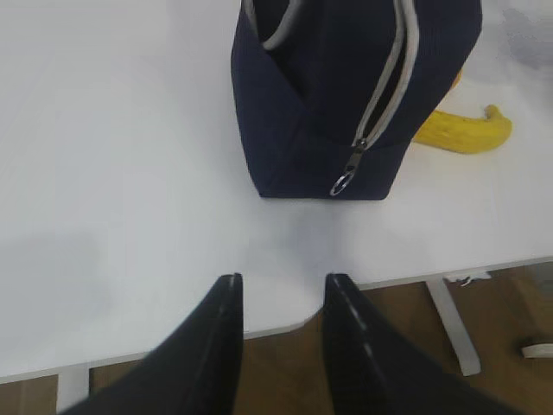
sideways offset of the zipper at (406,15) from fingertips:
0.079 m right
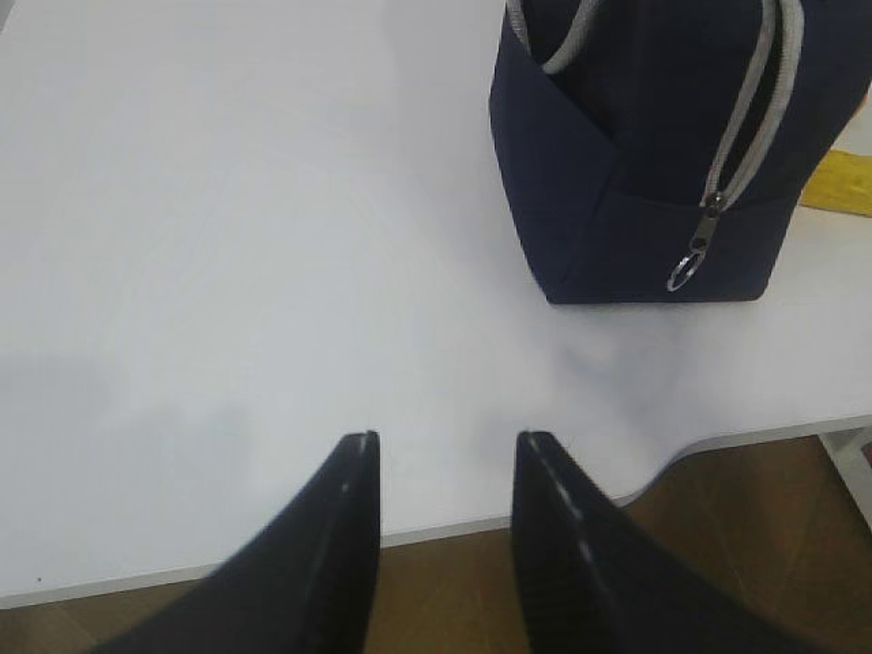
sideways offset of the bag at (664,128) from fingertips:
0.100 m right
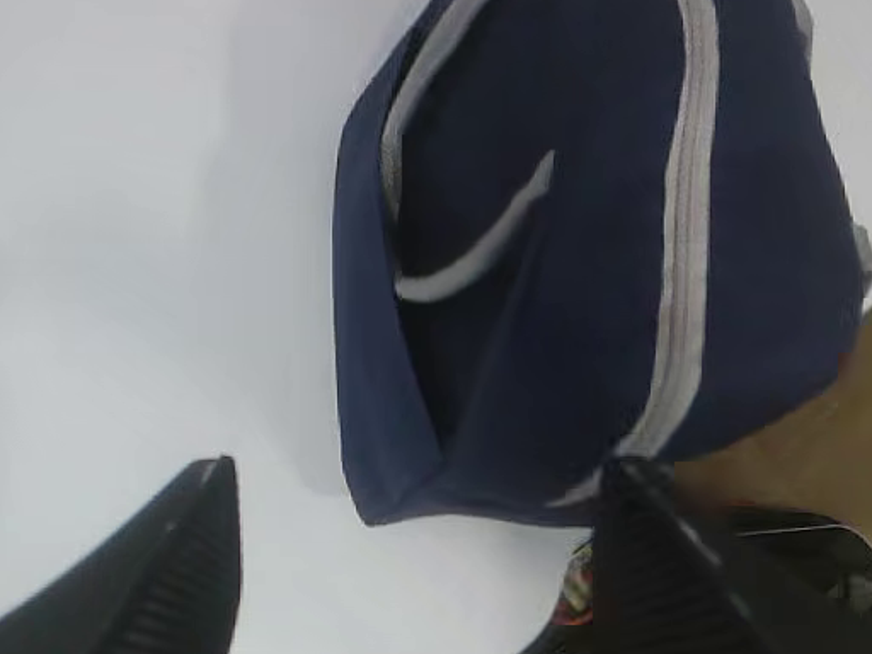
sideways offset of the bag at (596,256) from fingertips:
0.057 m right
